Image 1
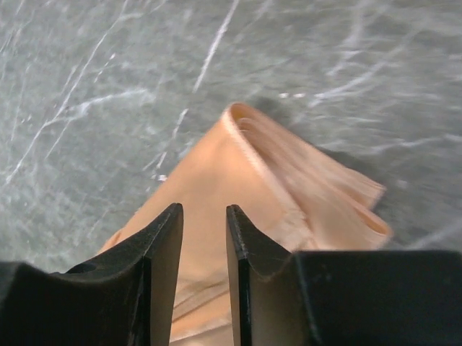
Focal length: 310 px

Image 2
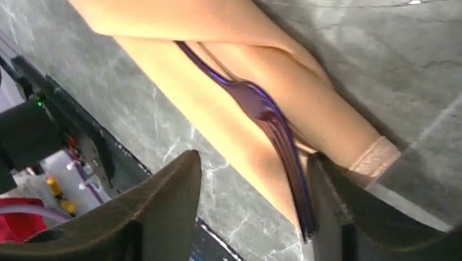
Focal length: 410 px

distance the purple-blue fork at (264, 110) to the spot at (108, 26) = 8 centimetres
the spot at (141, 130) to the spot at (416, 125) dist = 22 centimetres
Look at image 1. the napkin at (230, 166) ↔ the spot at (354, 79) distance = 10 centimetres
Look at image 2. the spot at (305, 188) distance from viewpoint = 15 centimetres
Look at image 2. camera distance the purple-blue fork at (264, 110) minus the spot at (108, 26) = -3 centimetres
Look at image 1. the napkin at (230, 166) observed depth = 22 centimetres
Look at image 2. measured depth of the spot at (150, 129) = 29 centimetres
